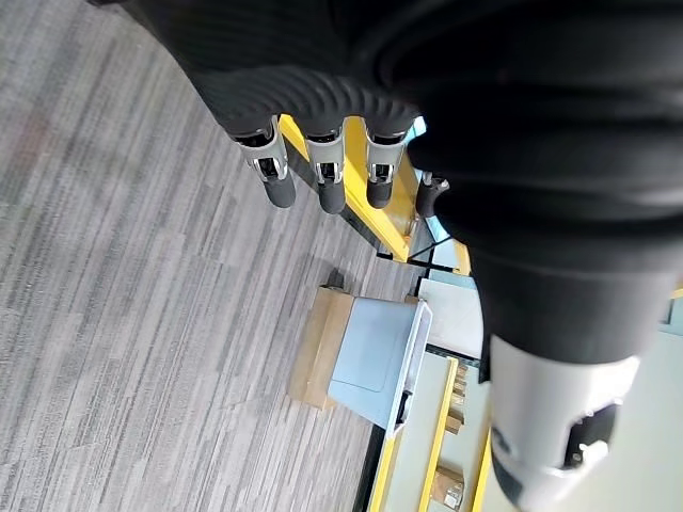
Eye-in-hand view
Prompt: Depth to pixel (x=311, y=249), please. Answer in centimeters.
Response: 109.6 centimeters

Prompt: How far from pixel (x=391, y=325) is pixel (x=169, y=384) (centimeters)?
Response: 64.7 centimeters

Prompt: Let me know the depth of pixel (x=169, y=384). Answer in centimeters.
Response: 71.6 centimeters

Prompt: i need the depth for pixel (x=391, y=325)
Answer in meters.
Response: 1.092 meters

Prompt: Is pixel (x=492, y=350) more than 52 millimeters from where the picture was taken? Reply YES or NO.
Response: YES

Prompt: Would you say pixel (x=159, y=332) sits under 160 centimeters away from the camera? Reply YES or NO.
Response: YES

